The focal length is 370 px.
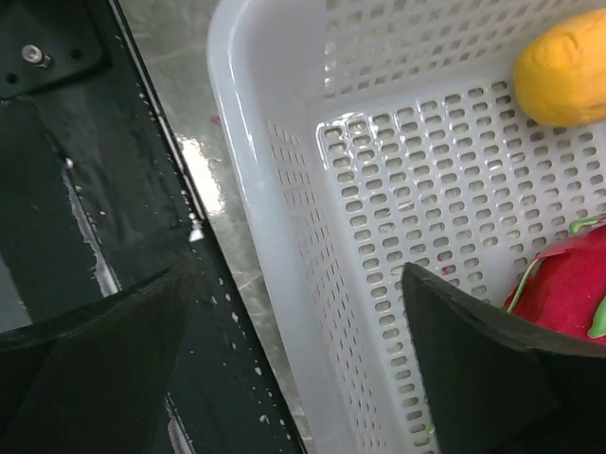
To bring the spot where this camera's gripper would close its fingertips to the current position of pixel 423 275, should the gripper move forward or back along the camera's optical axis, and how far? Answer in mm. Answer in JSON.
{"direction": "back", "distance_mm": 25}

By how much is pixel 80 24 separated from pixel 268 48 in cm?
14.9

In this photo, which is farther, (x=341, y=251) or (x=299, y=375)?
(x=341, y=251)

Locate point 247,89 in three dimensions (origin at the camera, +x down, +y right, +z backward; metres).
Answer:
(-0.048, -0.022, -0.132)

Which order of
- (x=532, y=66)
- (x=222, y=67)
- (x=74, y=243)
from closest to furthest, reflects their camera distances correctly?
(x=222, y=67), (x=532, y=66), (x=74, y=243)

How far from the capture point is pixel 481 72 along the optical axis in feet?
0.788

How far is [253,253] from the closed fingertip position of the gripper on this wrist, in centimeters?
9.5

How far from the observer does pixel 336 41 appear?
0.568 ft

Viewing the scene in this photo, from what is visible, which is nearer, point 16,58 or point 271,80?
point 271,80

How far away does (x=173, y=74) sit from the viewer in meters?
0.232

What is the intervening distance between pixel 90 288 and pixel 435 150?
0.235 m

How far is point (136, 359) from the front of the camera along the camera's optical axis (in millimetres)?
100

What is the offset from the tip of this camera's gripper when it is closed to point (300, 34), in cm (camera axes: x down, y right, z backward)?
(-9.9, 0.1, -0.8)

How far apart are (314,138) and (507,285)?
160 millimetres

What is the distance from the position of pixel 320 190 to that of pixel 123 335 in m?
0.159

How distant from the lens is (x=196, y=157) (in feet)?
0.770

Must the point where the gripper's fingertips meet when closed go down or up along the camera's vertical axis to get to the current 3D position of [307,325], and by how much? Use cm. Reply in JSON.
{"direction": "down", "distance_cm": 1.8}

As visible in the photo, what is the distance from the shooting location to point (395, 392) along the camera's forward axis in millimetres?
246

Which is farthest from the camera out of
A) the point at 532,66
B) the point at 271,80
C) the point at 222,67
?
the point at 532,66

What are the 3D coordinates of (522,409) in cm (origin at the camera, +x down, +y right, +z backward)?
(3.2, 3.7, -6.4)

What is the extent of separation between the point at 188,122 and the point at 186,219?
0.061 metres

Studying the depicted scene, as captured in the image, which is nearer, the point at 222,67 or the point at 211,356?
the point at 222,67

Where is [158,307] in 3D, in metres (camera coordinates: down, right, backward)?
(0.025, -0.047, -0.114)

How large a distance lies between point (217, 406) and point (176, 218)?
0.123 m

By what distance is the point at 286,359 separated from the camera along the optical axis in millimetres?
243

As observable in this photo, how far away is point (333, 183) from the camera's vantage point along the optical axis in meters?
0.238

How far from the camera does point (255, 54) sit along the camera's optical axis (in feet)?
0.458
